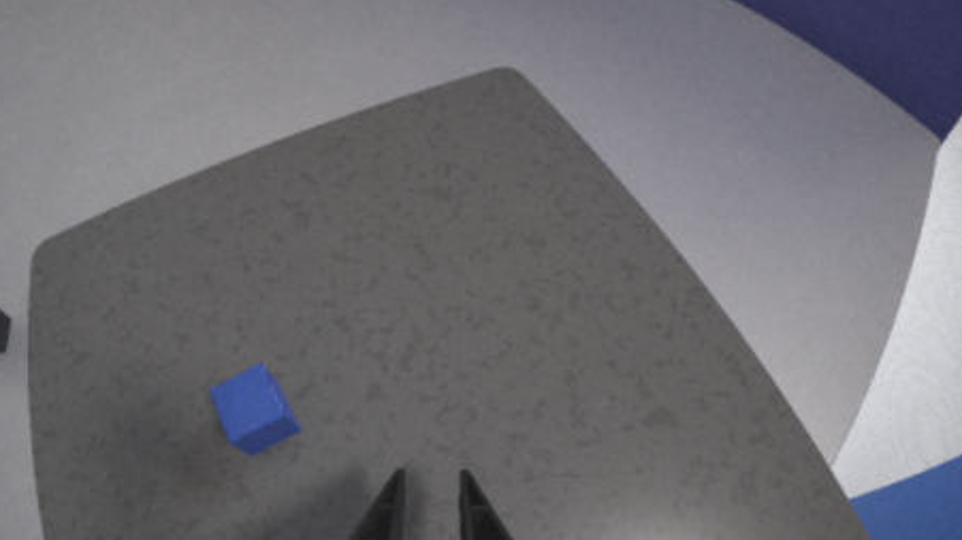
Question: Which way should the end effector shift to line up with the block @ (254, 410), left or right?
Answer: left

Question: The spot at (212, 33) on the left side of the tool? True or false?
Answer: true

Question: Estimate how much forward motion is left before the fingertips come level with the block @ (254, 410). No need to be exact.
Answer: roughly 3 centimeters

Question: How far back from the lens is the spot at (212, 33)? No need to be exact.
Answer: roughly 38 centimeters

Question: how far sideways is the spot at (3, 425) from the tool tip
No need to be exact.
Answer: left 22 centimeters

